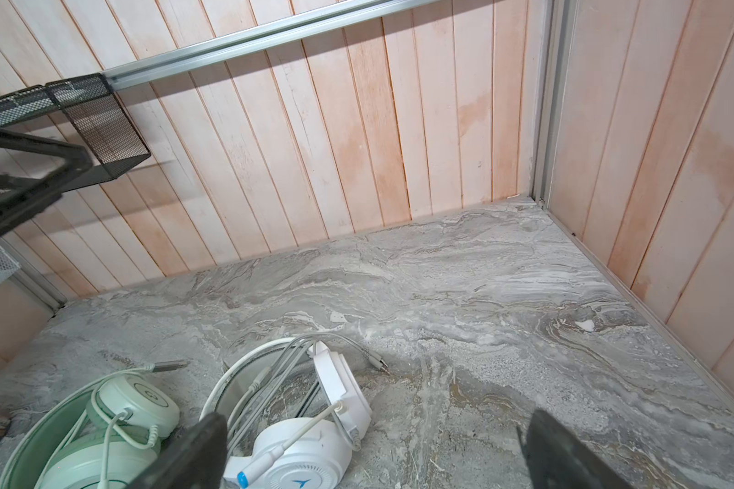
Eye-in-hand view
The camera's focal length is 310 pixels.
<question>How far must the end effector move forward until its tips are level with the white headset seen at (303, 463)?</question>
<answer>Estimated 110 mm.</answer>
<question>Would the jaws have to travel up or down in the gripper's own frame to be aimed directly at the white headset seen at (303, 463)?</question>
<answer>The gripper should go down.</answer>
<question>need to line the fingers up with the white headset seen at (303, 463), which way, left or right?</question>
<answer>I'm going with left.</answer>
